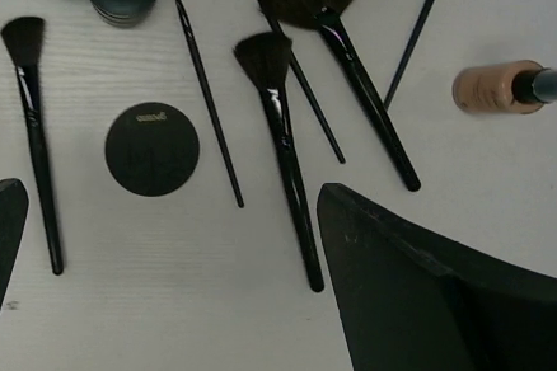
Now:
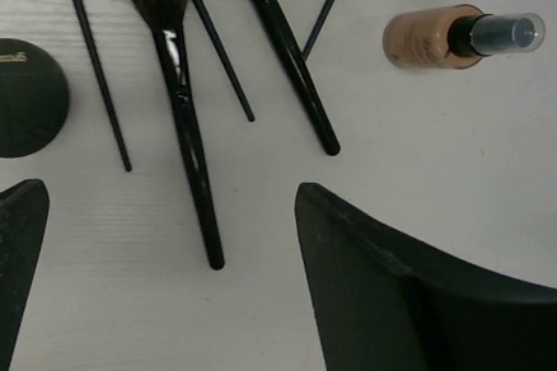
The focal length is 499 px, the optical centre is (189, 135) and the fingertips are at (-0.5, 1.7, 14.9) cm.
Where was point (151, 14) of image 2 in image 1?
[259, 77]
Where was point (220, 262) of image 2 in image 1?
[320, 285]
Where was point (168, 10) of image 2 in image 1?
[272, 74]
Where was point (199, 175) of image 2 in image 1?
[300, 210]
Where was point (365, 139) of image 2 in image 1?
[442, 176]
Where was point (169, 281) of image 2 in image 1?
[276, 302]
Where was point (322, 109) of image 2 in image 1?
[403, 151]
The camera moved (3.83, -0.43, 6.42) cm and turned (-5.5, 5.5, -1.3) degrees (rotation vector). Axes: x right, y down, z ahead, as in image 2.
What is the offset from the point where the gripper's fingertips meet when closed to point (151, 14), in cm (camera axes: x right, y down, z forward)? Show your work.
In image 1: (259, 77)
Lens distortion: small
Corrected for the turn = (259, 77) rotated by (5.5, -5.5, 1.3) degrees = (213, 30)
Parallax in x = 213 - 151 = 62 px
Pixels from centre = 213 - 189 = 24 px
Depth = (focal length * move right - pixels from centre * move ahead) / parallax = (499 * 3.83 - 24 * 6.42) / 62 = (1911.17 - 154.08) / 62 = 1757.09 / 62 = 28.3 cm
Right of the camera = (x - centre x) * depth / focal length = (151 - 189) * 28.3 / 499 = -2.2 cm
Down from the camera = (y - centre y) * depth / focal length = (14 - 135) * 28.3 / 499 = -6.9 cm
Offset = (right, down, depth) - fingertips = (-2.2, -6.9, 28.3) - (-0.5, 1.7, 14.9) = (-1.7, -8.6, 13.4) cm
Would the fingertips close on that exact spot? no
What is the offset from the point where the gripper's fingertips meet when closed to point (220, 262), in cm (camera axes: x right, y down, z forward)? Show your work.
In image 1: (320, 285)
Lens distortion: small
Corrected for the turn = (320, 285) rotated by (5.5, -5.5, 1.3) degrees = (265, 234)
Parallax in x = 265 - 220 = 45 px
Pixels from centre = 265 - 189 = 76 px
Depth = (focal length * move right - pixels from centre * move ahead) / parallax = (499 * 3.83 - 76 * 6.42) / 45 = (1911.17 - 487.92) / 45 = 1423.25 / 45 = 31.6 cm
Right of the camera = (x - centre x) * depth / focal length = (220 - 189) * 31.6 / 499 = 2.0 cm
Down from the camera = (y - centre y) * depth / focal length = (262 - 135) * 31.6 / 499 = 8.0 cm
Offset = (right, down, depth) - fingertips = (2.0, 8.0, 31.6) - (-0.5, 1.7, 14.9) = (2.5, 6.3, 16.7) cm
Would the fingertips close on that exact spot? no
